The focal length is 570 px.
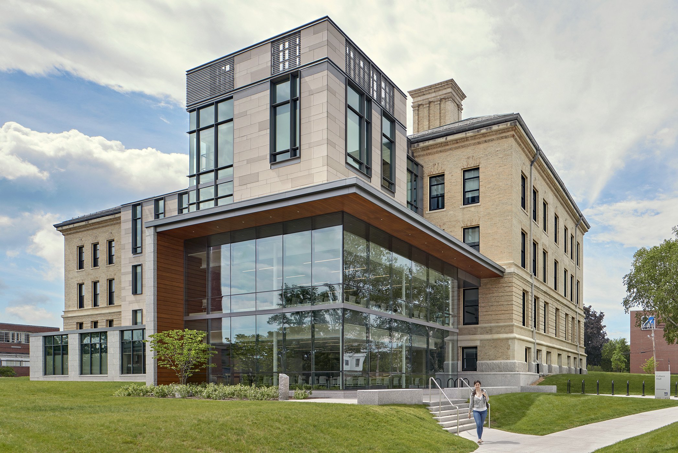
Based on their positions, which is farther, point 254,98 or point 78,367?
point 78,367

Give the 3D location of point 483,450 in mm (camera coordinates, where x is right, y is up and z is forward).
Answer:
(4006, -6200, 15867)

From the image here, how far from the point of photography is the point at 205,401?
61.7 feet

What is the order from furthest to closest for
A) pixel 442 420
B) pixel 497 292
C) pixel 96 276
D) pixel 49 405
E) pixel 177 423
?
pixel 96 276 → pixel 497 292 → pixel 442 420 → pixel 49 405 → pixel 177 423

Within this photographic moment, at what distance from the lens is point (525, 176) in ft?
130

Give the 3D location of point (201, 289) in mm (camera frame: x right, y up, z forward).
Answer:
(-6523, -2959, 27109)

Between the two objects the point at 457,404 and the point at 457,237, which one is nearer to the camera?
the point at 457,404

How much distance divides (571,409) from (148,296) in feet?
63.8

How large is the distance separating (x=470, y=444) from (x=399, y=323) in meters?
10.8

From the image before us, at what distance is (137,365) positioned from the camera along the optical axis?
36.4 meters

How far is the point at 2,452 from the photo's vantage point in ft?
32.6

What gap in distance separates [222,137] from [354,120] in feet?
23.8

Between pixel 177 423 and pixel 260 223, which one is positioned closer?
pixel 177 423

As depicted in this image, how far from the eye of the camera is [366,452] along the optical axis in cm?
1394

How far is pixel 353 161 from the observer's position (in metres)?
28.6

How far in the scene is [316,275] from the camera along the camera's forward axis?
23469mm

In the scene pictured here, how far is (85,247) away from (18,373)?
86.1 ft

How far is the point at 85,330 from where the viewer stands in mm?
39875

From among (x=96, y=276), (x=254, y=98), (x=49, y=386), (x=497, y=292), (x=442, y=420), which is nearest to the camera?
(x=442, y=420)

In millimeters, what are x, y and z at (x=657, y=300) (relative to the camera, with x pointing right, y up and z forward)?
(28290, -6552, 50812)

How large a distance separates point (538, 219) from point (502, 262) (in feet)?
28.7

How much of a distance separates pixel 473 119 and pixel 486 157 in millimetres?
8027

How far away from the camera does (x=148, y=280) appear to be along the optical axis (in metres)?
26.1
